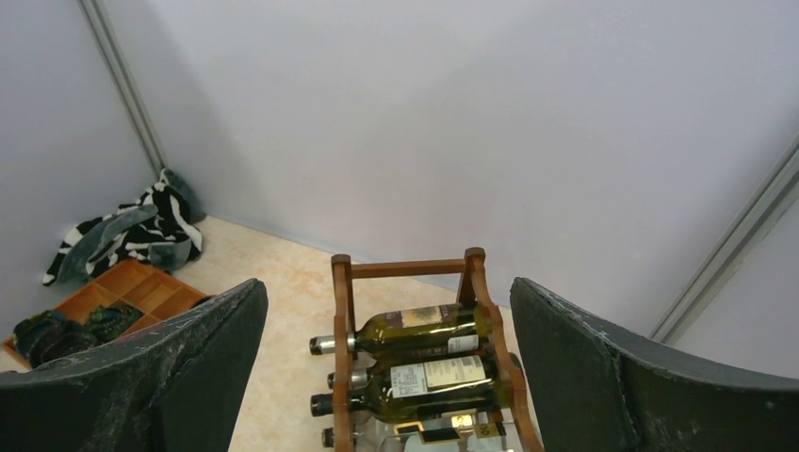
<question>Euclidean distance, fingertips → the bottle at x=412, y=391?</question>
<answer>Approximately 43.1 centimeters</answer>
